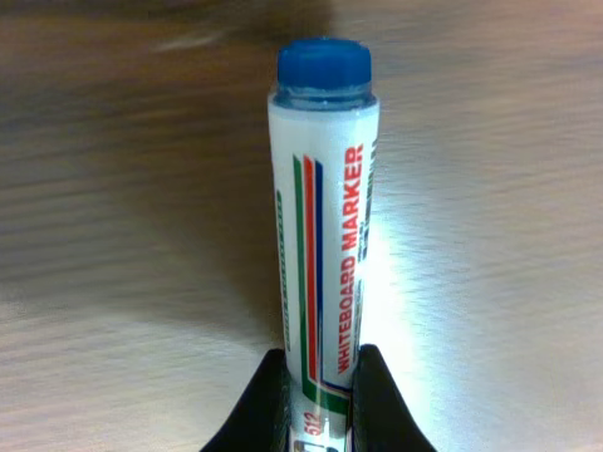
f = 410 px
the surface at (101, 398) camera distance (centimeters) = 10.4
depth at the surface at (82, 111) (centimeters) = 6.8
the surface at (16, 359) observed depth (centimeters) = 9.3
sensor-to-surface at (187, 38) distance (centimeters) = 6.4
